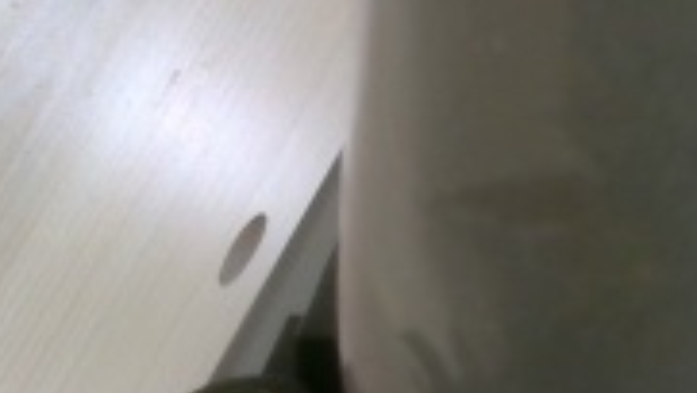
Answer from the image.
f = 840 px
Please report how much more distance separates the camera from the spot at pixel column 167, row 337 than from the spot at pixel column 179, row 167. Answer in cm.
9.6 centimeters
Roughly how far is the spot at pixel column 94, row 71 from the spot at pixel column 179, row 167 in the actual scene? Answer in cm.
10.5 centimeters
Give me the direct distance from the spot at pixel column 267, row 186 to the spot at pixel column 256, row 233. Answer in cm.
3.9 centimeters
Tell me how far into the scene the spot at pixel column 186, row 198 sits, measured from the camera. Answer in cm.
41.8 centimeters
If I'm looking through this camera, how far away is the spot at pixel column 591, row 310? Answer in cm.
5.8 centimeters
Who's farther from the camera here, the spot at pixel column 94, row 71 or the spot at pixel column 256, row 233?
the spot at pixel column 256, row 233
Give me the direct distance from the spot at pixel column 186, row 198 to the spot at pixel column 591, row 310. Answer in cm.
37.2 centimeters
